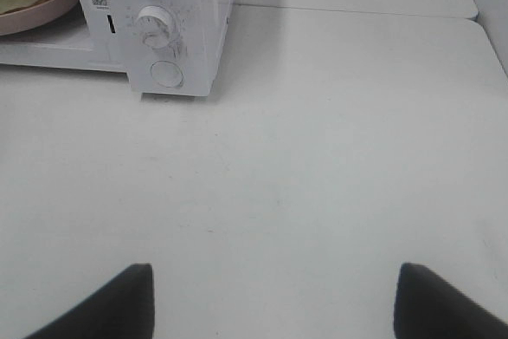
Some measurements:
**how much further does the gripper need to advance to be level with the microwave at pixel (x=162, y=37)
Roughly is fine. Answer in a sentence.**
The microwave is 36 cm ahead.

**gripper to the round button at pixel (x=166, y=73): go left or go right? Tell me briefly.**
Left.

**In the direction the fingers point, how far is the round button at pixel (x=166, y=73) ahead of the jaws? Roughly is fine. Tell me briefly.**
41 cm more.

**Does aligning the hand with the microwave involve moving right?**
No.

